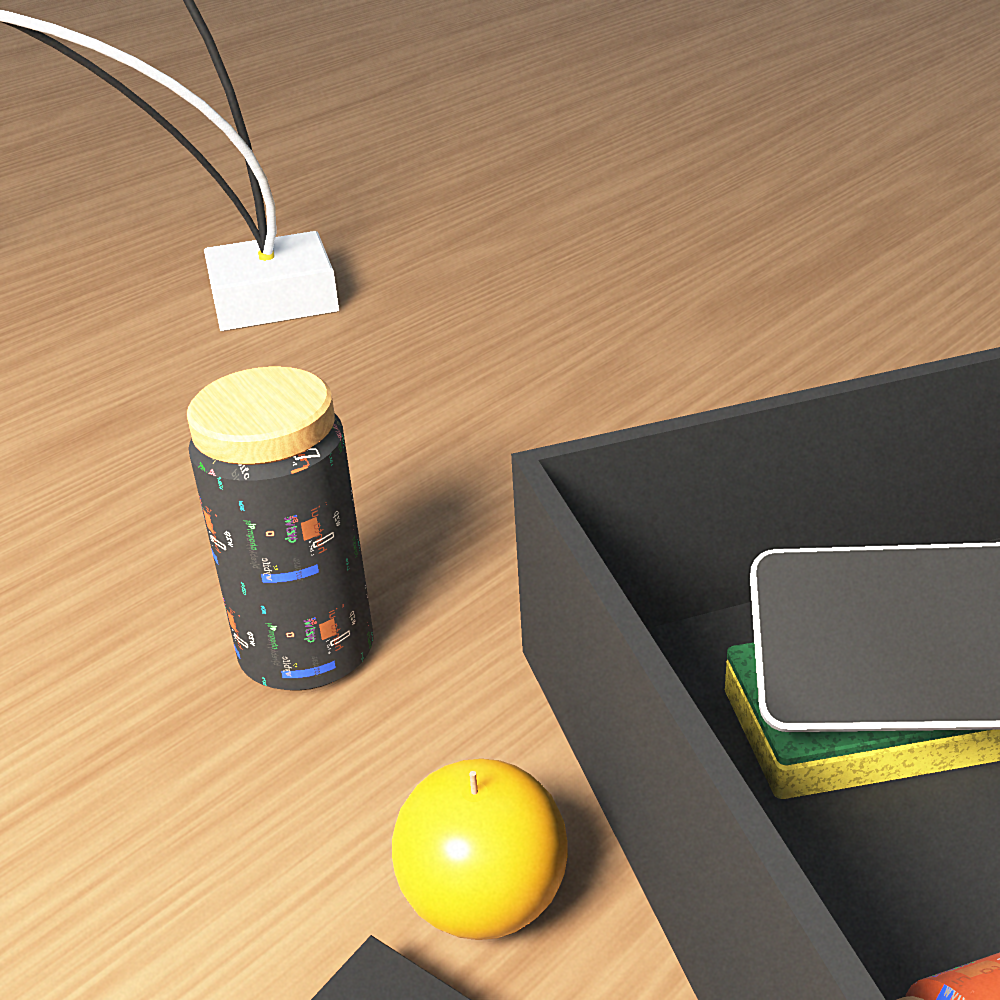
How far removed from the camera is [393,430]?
2.669 feet

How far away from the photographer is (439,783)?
1.575ft

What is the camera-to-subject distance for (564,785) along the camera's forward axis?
556mm

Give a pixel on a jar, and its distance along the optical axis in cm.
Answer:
(282, 525), 55.2 cm

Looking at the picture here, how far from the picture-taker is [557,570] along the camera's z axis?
1.731 ft

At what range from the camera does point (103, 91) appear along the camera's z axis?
148.6cm

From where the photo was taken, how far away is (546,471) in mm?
561

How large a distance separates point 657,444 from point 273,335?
448 millimetres

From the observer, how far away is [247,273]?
93.9 cm

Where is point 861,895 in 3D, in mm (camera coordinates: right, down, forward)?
(145, 159, 497)

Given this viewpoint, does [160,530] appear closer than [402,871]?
No

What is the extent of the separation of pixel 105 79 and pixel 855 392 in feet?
1.78

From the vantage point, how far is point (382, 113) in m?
1.36

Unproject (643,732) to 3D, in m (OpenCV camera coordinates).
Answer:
(0.053, 0.086, 0.458)

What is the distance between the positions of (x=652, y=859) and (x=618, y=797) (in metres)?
0.04

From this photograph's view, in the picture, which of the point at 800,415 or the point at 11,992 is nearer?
the point at 11,992

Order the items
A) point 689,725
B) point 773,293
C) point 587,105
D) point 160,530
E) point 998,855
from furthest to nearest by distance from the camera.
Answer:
point 587,105 → point 773,293 → point 160,530 → point 998,855 → point 689,725

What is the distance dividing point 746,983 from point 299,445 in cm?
28.0
